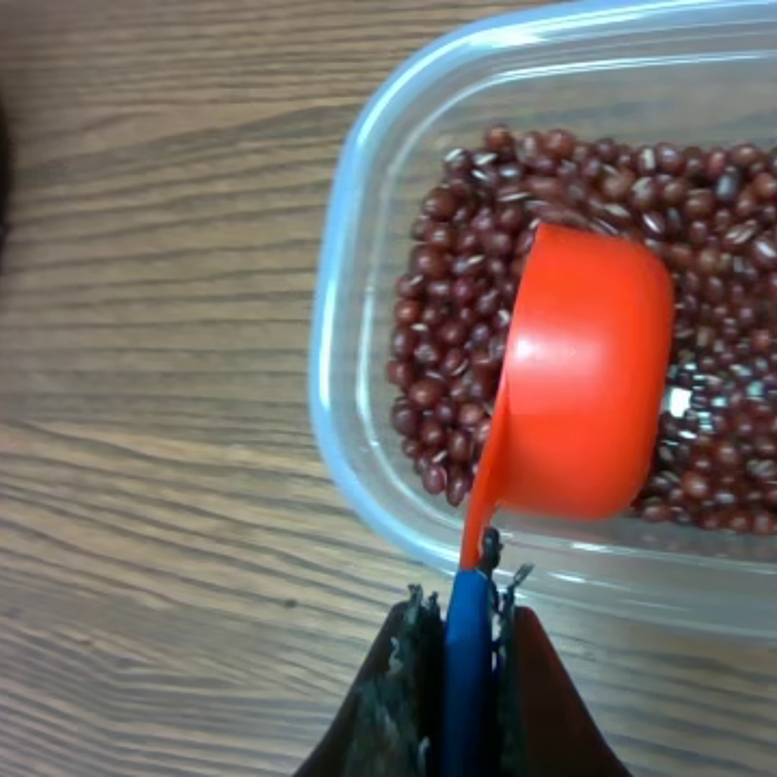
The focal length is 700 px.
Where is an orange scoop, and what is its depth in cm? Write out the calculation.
Position in the image: (570, 441)
Opposite edges: (499, 394), (654, 430)
Size in the image = sqrt((654 - 499)^2 + (430 - 394)^2) = 159 px
Real size ≈ 3.0 cm
Distance from the camera = focal length * real size / size in the image = 700 * 3.0 / 159 = 13.2 cm
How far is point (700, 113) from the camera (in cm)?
19.4
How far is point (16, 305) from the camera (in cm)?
26.4
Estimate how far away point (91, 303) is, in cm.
25.5
